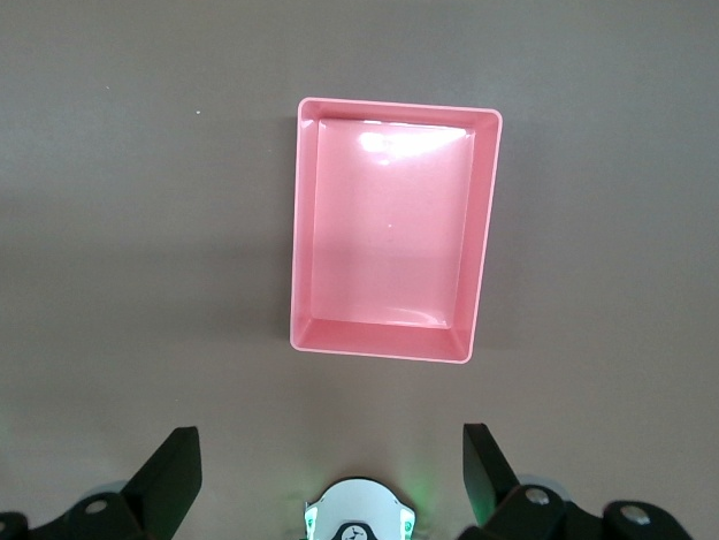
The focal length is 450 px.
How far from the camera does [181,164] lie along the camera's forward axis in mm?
648

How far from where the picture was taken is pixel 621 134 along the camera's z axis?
60.2 centimetres

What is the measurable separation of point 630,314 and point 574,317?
0.272 ft

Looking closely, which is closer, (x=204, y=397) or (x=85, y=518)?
(x=85, y=518)

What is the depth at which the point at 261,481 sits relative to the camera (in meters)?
0.77

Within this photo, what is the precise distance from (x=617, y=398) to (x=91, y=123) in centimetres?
89.9

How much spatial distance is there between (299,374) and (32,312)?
1.464ft

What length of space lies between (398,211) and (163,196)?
0.35 m

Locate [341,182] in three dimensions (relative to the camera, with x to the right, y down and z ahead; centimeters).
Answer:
(-2.6, -12.6, 64.3)

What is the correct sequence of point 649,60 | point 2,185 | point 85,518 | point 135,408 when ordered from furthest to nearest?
point 135,408, point 2,185, point 649,60, point 85,518

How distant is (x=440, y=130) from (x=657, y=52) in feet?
0.97

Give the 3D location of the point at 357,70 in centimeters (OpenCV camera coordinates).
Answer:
(-0.3, -27.1, 60.4)

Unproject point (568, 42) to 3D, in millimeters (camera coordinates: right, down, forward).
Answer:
(276, -300, 580)

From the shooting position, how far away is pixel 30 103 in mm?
640

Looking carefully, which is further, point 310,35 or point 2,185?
point 2,185

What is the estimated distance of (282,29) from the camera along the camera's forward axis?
59.7cm

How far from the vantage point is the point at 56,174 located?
0.66 metres

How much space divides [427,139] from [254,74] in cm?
25.5

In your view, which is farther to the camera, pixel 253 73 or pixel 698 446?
pixel 698 446

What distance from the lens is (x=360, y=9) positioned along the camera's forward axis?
586 mm

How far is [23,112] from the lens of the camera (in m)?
0.64

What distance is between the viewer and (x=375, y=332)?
0.66 meters

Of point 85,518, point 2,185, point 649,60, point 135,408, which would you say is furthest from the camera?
point 135,408
